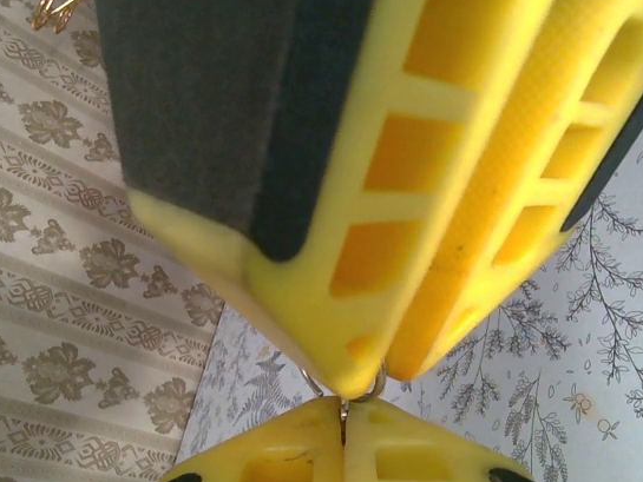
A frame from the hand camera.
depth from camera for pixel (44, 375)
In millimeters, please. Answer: 510 mm
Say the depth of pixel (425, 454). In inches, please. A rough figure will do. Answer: 3 in
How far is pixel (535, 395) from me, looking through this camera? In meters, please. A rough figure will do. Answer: 0.24 m
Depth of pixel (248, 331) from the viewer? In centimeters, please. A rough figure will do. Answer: 56 cm
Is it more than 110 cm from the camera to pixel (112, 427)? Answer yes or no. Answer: No
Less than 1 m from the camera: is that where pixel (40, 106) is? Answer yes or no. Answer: Yes
